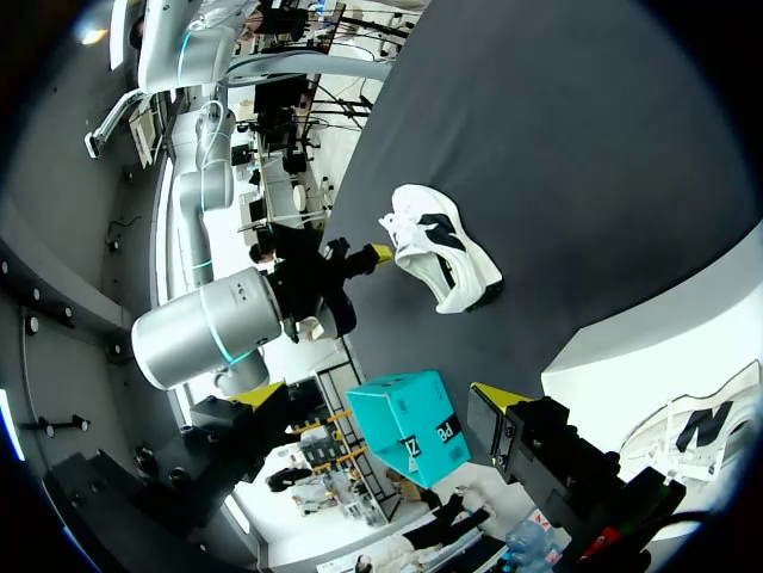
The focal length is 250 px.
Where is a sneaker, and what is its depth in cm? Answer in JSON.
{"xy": [435, 250], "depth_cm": 38.9}
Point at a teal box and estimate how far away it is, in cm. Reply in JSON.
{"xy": [409, 424], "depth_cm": 53.0}
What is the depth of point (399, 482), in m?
2.68
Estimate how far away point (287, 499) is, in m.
2.40
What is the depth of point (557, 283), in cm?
29.7
